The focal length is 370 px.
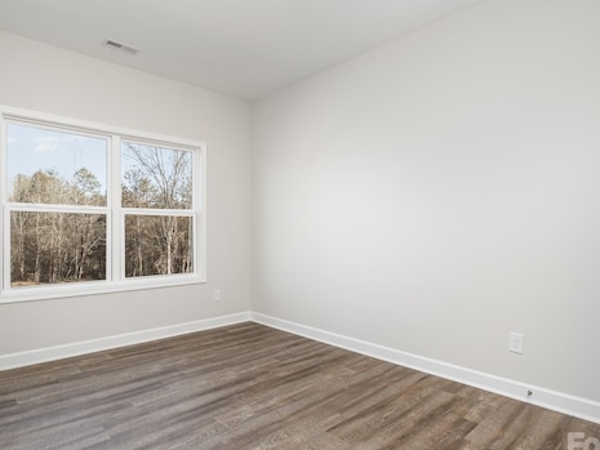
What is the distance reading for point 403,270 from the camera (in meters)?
3.11

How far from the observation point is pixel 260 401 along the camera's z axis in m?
2.40

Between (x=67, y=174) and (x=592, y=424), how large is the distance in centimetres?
428

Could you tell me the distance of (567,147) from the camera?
7.66 feet

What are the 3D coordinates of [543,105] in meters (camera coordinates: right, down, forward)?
(1.53, -0.75, 2.42)

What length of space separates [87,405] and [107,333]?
1223 mm

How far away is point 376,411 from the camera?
2.28 m

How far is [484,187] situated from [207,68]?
9.04ft

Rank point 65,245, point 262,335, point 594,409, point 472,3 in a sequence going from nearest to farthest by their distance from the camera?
point 594,409, point 472,3, point 65,245, point 262,335

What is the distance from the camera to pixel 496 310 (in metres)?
2.61

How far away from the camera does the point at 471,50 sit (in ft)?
9.04

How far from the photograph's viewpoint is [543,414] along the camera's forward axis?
89.3 inches

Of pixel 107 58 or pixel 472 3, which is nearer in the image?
pixel 472 3

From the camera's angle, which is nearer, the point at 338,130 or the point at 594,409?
the point at 594,409

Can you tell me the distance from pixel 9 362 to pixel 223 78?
3.22 metres

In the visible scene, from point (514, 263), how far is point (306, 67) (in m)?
2.57

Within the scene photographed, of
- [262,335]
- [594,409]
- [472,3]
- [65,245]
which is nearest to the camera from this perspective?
[594,409]

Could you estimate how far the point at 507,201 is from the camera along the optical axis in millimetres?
2563

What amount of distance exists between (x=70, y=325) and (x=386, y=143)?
10.5 ft

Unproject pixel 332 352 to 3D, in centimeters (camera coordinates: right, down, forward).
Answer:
(29, 117, 340)

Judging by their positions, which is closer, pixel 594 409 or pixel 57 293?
pixel 594 409

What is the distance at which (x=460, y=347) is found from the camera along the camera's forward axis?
2779 millimetres

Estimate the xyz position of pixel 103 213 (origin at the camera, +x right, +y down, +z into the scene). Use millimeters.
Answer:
(-1884, -110, 3518)
